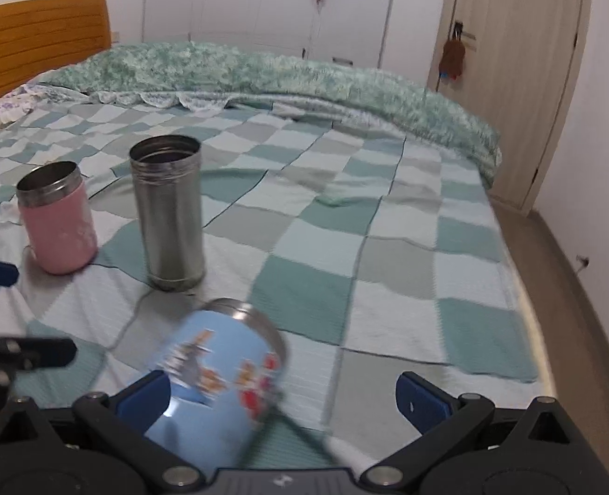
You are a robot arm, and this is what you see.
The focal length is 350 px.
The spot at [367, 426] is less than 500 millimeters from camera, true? yes
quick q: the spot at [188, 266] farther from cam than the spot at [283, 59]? no
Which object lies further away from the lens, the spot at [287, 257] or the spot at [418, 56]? spot at [418, 56]
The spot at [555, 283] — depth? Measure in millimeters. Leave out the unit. 1440
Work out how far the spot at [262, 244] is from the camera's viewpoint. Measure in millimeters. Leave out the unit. 420
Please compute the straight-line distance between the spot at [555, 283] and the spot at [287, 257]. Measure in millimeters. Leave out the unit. 1677
